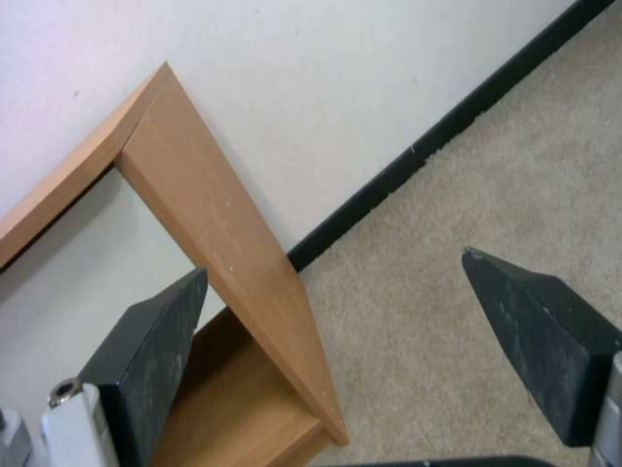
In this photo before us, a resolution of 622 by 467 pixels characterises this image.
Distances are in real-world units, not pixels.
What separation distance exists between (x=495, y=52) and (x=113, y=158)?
0.87m

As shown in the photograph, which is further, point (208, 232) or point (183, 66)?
point (183, 66)

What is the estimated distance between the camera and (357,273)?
0.70 metres

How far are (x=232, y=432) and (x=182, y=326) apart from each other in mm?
489

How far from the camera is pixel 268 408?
523mm

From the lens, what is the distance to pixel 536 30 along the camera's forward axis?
0.79 meters

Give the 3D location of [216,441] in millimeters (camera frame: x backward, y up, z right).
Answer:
(-537, -266, -163)

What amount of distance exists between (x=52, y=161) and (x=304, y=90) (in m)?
0.49

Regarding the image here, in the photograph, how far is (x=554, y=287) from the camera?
0.09m

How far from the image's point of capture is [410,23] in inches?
27.32

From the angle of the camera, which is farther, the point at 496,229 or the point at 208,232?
the point at 496,229

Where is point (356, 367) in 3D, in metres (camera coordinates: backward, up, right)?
(-0.572, -0.181, 0.081)

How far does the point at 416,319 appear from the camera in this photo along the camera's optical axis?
0.56 m

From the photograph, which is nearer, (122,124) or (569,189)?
(122,124)

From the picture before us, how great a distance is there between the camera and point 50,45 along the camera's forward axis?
523 millimetres

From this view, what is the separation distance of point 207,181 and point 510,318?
42.0 cm

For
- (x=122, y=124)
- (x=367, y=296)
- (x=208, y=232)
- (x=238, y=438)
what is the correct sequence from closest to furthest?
(x=122, y=124) < (x=208, y=232) < (x=238, y=438) < (x=367, y=296)

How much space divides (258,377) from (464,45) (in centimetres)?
73.0

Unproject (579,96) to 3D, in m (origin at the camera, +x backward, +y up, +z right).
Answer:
(-0.659, 0.220, 0.568)

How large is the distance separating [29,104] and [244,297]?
49.6 cm

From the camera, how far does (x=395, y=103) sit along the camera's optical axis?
753 millimetres

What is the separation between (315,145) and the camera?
2.396ft

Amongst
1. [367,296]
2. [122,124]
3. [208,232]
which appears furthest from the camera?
[367,296]
